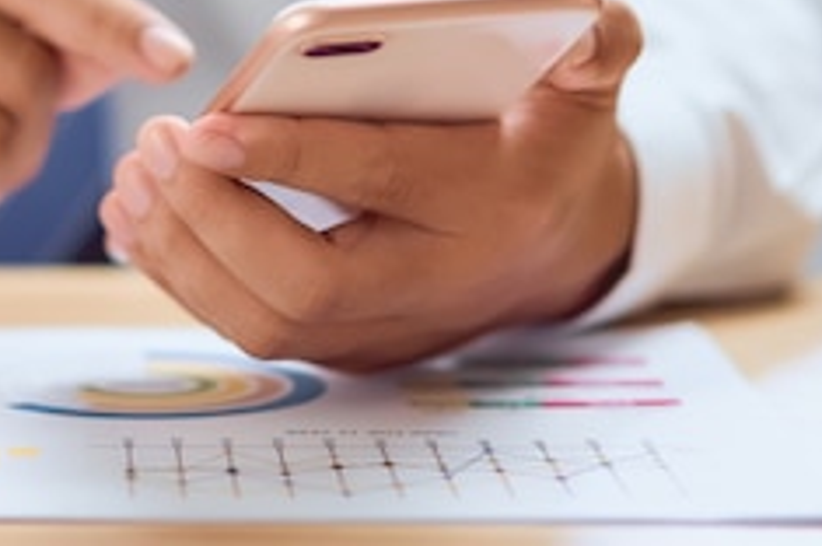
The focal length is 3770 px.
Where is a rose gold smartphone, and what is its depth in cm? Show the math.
Location: (404, 61)
Endpoints: (208, 110), (596, 8)
Span in pixels = sqrt((596 - 208)^2 + (110 - 8)^2) = 401 px
True span: about 8.1 cm
Distance from the camera = focal length * true span / span in pixels = 3770 * 8.1 / 401 = 76.2 cm
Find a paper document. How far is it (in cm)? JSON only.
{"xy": [124, 428], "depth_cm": 78.6}
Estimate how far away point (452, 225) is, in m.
0.81
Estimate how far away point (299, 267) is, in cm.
79.5
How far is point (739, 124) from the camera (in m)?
0.95
